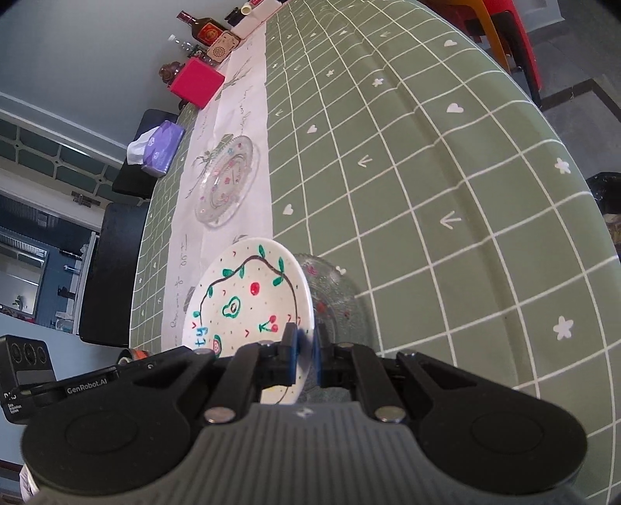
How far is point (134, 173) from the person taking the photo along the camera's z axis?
0.81m

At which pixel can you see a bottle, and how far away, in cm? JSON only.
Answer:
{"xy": [204, 27], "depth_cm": 72.2}

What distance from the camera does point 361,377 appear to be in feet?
0.24

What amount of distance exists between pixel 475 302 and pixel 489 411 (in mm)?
126

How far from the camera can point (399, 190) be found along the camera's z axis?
22.2 cm

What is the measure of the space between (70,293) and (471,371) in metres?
2.68

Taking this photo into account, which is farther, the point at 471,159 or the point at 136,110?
the point at 136,110

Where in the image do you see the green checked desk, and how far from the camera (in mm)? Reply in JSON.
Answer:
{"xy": [446, 175], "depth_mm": 196}

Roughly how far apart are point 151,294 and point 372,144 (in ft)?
1.66

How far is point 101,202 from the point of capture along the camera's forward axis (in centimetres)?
174.6

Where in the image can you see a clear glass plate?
[333,299]

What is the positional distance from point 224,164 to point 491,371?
462 mm

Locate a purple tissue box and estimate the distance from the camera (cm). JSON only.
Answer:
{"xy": [161, 149], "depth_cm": 71.6}

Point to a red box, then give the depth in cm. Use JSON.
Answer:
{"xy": [198, 83], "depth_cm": 66.2}

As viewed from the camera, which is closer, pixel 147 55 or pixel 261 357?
pixel 261 357

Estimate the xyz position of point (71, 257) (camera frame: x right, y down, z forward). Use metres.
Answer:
(-2.048, -0.035, 1.942)

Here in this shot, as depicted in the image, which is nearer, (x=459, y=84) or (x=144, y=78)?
(x=459, y=84)

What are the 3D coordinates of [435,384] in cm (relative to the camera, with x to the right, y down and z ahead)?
(3.4, 3.2, 6.5)

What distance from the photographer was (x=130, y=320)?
596 millimetres

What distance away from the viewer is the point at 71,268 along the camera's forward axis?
1.92 m

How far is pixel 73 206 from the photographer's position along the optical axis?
1.60 meters

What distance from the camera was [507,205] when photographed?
15.7 cm
